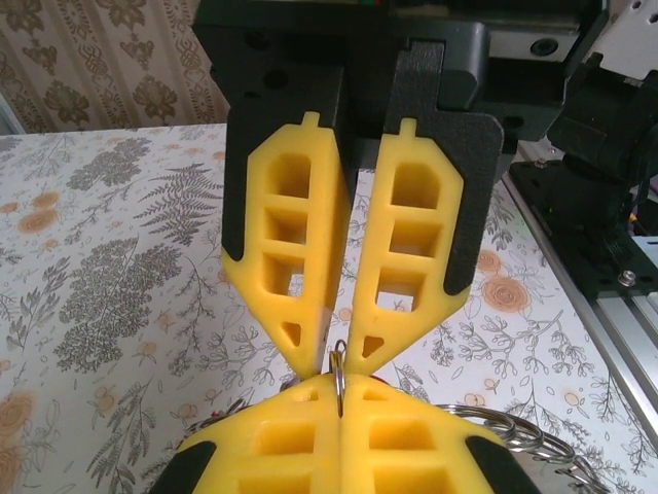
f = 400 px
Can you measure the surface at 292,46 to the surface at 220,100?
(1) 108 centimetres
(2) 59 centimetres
2

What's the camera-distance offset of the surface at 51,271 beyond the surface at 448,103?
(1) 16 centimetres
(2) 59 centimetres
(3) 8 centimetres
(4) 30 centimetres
4

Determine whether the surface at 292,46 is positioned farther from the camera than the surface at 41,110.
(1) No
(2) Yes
1

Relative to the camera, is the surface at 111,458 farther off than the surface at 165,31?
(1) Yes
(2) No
2

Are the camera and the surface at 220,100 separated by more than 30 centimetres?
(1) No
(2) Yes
2

